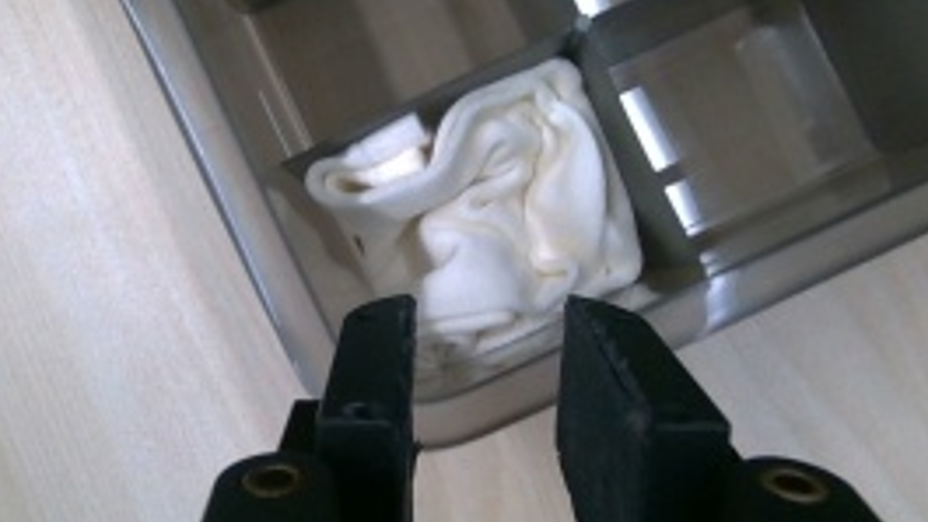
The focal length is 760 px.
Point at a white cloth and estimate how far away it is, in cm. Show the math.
Location: (488, 222)
Endpoints: (366, 274), (608, 156)
Apparent size = √((608 − 366)² + (274 − 156)²) = 269 px
Physical size ≈ 6.5 cm
Depth = focal length × physical size ÷ apparent size = 760 × 6.5 ÷ 269 = 18.4 cm
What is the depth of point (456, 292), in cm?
17.4
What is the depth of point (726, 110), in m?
0.21
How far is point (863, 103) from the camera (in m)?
0.21
